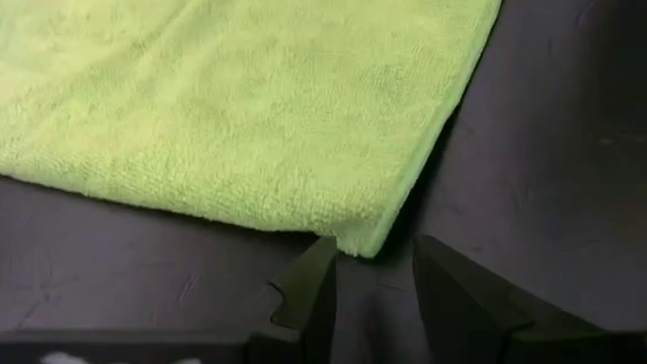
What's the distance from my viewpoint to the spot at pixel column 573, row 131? Close to 14.3 cm.
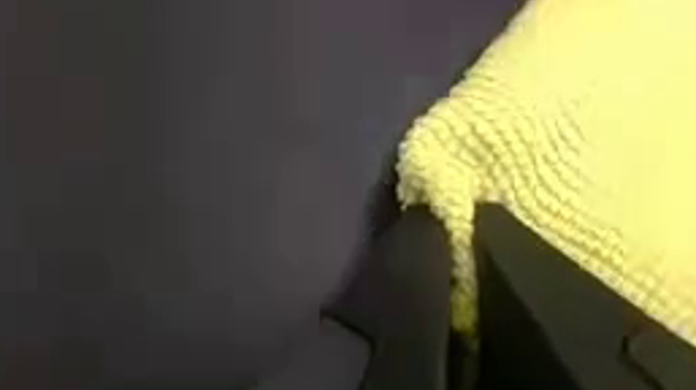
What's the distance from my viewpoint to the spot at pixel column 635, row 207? Close to 12.2 cm.
